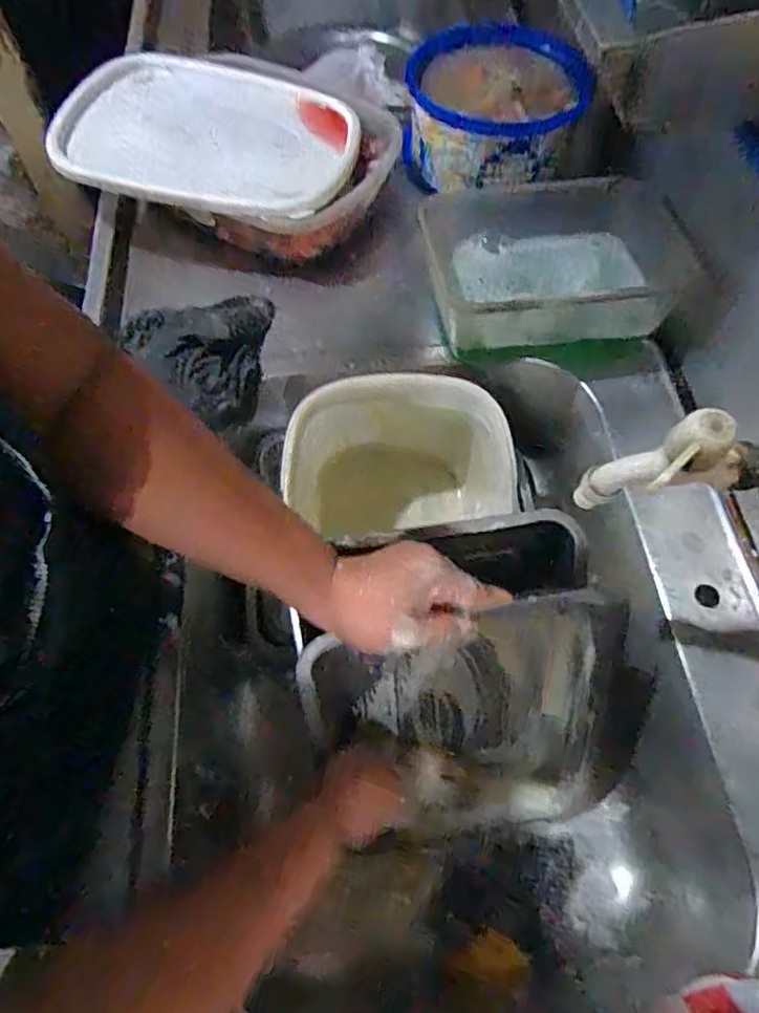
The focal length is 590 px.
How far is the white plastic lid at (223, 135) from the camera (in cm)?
70.6
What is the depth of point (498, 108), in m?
0.712
